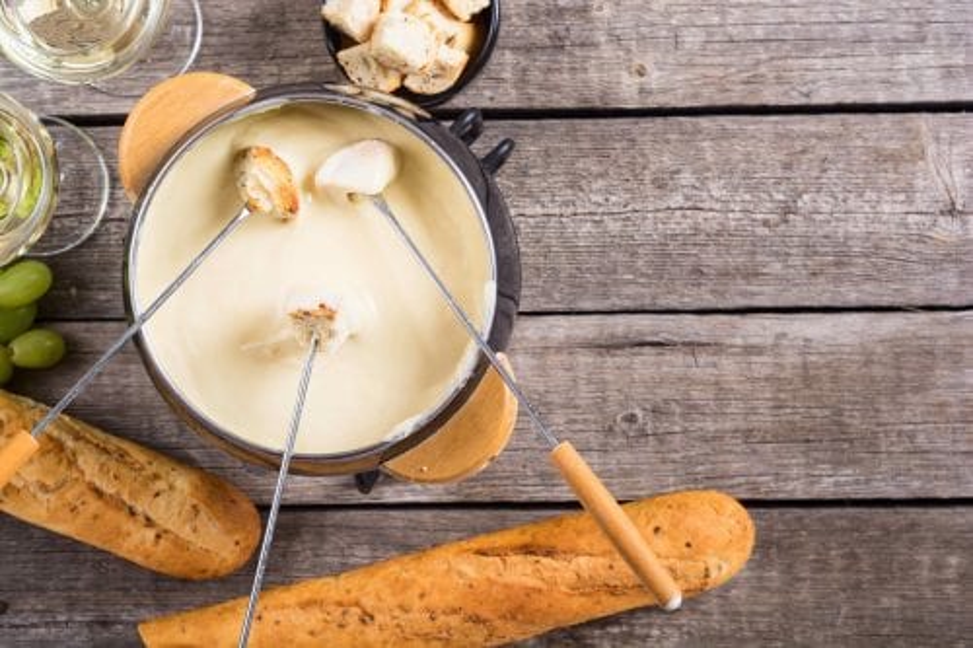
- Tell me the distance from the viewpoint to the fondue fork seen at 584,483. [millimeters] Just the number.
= 947
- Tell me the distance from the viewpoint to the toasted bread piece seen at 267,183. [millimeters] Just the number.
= 951
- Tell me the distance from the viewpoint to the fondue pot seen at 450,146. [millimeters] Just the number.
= 980
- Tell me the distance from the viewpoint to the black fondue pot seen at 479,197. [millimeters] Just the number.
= 971
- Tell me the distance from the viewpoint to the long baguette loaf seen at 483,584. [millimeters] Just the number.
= 1129
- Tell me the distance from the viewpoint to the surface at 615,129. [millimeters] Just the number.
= 1178
